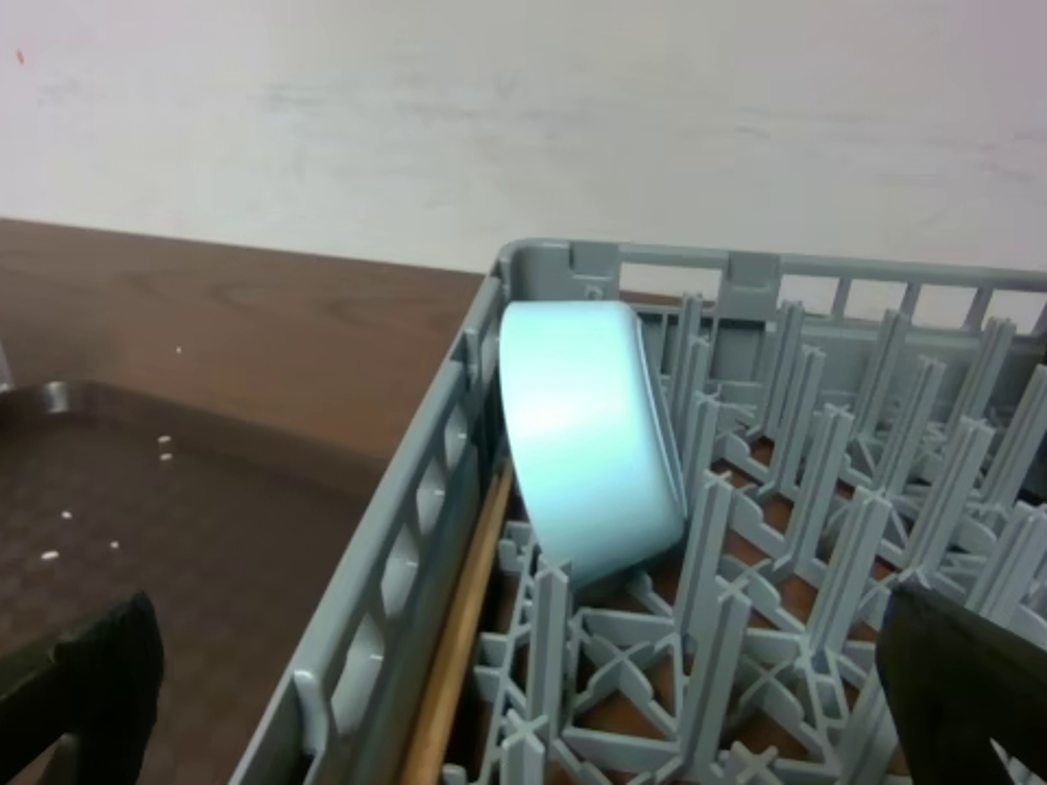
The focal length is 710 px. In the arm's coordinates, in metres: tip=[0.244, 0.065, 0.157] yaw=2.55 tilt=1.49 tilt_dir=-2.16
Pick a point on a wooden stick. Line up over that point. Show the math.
Wooden stick: at (465, 611)
Spot straight below the gripper: below the image
Gap right in the image ≈ -0.024 m
Gap up in the image ≈ 0.134 m
Image right, in the arm's axes = (cos(yaw), sin(yaw)) = (cos(2.55), sin(2.55)) = (-0.830, 0.558)
Image up, in the arm's axes = (-sin(yaw), cos(yaw)) = (-0.558, -0.830)
Move = gap right × image right + gap up × image up = -0.024 × (-0.830, 0.558) + 0.134 × (-0.558, -0.830) = (-0.055, -0.125) m
Target = tip + move = (0.244, 0.065) + (-0.055, -0.125) = (0.189, -0.060) m
Distance to move = √((-0.055)² + (-0.125)²) = 0.137 m
Lined up before the move (within 0.02 m)? 0.137 ≥ 0.02, so no
